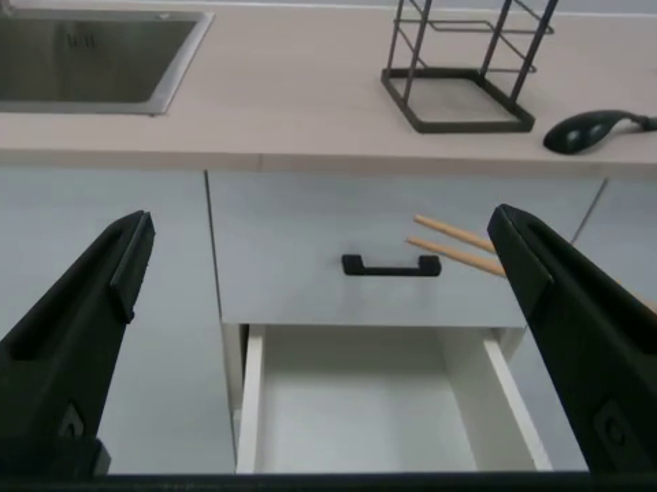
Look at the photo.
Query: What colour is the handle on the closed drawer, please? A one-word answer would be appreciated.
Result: Black
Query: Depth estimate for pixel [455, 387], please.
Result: Approximately 0.67 meters.
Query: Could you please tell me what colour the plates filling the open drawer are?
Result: There are no plates to be seen in the open drawer, which looks empty.
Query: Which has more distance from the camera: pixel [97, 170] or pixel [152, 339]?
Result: Pixel [152, 339].
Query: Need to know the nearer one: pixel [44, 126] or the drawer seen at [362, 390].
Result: Pixel [44, 126].
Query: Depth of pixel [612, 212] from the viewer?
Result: Approximately 0.47 meters.
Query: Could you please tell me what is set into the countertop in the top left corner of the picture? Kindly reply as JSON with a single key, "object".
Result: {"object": "sink"}
